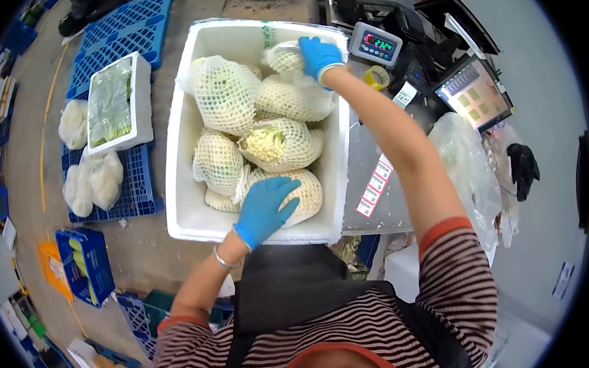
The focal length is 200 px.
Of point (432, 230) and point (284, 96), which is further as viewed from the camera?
point (284, 96)

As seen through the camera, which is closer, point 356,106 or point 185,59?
point 356,106

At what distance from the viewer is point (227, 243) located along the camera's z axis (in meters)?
0.347

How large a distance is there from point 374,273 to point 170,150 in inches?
51.69

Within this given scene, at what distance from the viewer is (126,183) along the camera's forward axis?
105.7 cm

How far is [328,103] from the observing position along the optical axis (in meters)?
0.488

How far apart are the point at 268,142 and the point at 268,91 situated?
138 millimetres

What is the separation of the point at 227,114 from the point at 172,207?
10.15 inches

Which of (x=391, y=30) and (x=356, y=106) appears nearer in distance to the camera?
(x=356, y=106)

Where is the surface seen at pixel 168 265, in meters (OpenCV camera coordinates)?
(-1.002, 0.665, 1.314)

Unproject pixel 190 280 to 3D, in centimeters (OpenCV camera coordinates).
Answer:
(-19.7, 18.8, 32.5)

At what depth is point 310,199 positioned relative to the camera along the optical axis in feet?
1.761

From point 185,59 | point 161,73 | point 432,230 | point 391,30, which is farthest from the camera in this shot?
point 161,73

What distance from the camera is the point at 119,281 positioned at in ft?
3.828

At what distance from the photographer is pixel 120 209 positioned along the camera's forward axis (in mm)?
1083

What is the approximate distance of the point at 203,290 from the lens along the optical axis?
31.7 centimetres

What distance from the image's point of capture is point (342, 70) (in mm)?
338

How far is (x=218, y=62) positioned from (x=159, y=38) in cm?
136.1

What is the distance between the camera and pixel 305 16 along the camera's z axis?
775mm

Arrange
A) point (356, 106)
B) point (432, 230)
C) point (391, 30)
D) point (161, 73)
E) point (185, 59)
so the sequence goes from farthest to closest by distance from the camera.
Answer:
point (161, 73) > point (391, 30) > point (185, 59) > point (356, 106) > point (432, 230)

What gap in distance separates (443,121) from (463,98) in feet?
0.531

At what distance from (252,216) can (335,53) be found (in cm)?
36.9

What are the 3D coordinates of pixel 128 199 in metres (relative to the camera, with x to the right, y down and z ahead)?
(-1.153, 0.114, 1.073)
